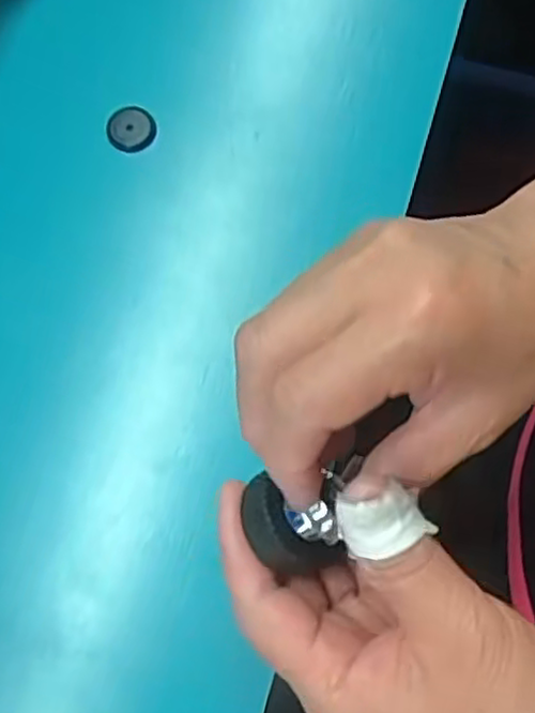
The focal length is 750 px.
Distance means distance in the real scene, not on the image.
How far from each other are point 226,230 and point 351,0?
0.133 metres

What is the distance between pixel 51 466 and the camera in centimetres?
32.0

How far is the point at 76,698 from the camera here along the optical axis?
0.299 metres

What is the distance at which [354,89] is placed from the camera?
1.169ft

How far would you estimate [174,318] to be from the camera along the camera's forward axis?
0.327 meters

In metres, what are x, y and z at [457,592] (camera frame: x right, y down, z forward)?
(0.056, 0.069, 0.211)

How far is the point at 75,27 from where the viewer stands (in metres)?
0.392

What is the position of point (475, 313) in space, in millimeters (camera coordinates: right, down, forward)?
(56, -11, 198)

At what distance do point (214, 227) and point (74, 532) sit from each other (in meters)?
0.141

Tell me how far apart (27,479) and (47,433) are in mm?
20

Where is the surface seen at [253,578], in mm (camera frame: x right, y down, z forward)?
(-4, 72, 240)

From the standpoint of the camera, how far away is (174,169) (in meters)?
0.355

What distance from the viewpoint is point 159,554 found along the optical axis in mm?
298

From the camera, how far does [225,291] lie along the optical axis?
1.065ft

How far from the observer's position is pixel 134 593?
29.3 centimetres

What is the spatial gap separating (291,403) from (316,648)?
0.080m

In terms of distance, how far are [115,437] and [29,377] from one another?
0.049 meters
